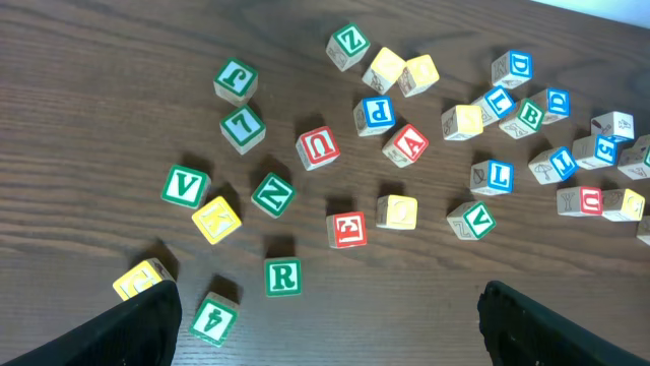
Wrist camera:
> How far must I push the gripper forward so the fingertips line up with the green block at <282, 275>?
The green block at <282, 275> is 0.147 m ahead.
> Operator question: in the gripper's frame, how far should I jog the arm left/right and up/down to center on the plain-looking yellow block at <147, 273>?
It's 0.140 m to the left and 0.105 m down in the gripper's frame.
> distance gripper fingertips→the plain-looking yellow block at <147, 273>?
About 0.217 m straight-line.
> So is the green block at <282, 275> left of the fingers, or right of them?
Left for the green block at <282, 275>.
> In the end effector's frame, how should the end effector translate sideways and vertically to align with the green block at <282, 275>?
In the gripper's own frame, pointing the fingers straight at the green block at <282, 275> calls for a shift of 0.037 m to the left and 0.121 m down.
